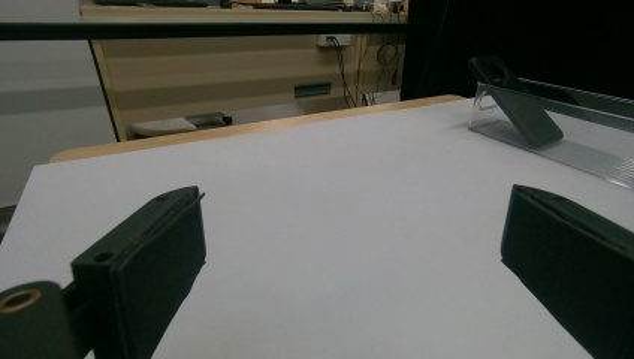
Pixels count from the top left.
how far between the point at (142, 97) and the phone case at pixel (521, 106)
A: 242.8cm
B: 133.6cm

B

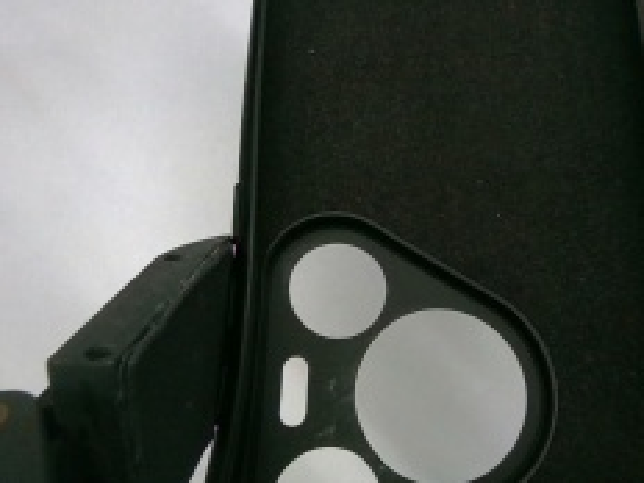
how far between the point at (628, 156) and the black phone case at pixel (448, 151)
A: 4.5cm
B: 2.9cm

B

